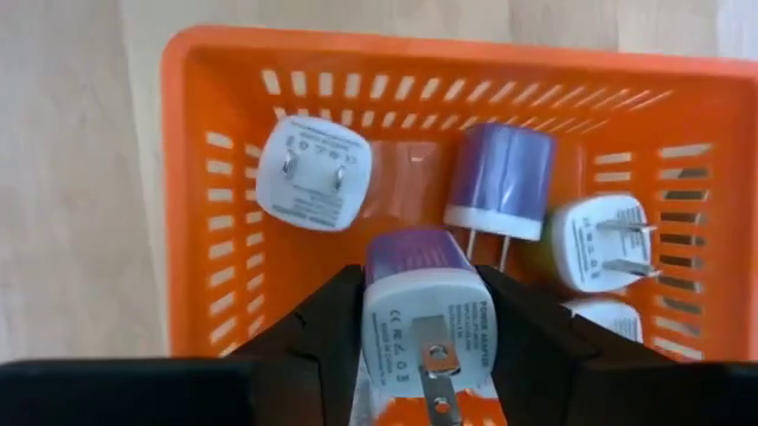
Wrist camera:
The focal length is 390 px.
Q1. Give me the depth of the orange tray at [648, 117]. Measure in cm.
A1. 13.0 centimetres.

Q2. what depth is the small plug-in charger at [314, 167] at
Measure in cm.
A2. 11.1 centimetres.

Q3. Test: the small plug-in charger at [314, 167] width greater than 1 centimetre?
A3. Yes.

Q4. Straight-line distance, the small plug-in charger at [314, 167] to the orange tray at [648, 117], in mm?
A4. 114 millimetres.

